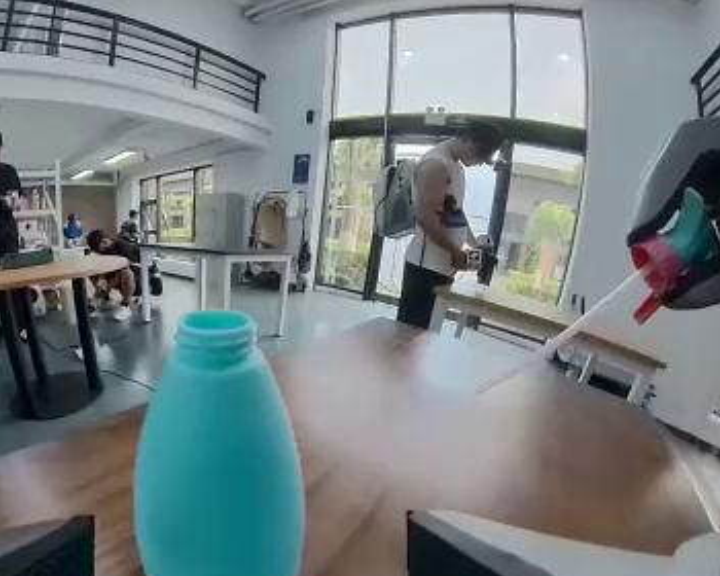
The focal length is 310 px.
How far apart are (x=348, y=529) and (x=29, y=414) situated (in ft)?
5.670

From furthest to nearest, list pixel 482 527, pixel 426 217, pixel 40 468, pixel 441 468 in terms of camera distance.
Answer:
pixel 426 217 → pixel 441 468 → pixel 40 468 → pixel 482 527

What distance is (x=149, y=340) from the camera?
6.846 ft

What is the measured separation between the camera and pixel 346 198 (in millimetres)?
4833

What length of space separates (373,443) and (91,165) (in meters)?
6.790

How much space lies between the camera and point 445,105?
13.597ft

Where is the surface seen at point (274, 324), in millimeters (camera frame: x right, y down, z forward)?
(-844, 346, 3041)

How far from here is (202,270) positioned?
314.0 cm

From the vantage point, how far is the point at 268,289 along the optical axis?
182.89 inches

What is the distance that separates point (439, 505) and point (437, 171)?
159.3 cm

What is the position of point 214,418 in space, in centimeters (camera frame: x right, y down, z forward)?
(-4.0, 3.7, 7.6)

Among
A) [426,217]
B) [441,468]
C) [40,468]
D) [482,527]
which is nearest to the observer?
[482,527]

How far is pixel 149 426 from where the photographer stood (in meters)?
0.076

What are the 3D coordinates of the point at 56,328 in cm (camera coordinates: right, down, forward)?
(-263.2, 20.6, 189.8)

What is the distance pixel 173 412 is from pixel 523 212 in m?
4.511

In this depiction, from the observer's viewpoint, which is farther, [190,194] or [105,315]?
[190,194]

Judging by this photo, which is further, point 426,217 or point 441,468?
point 426,217

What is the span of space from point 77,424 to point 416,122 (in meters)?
4.878

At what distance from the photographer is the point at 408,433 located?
0.942 ft

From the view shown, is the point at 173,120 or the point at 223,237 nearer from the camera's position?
the point at 173,120

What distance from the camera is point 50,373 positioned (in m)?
1.227

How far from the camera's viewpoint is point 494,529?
7.7cm

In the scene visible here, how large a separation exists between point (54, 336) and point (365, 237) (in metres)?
4.100
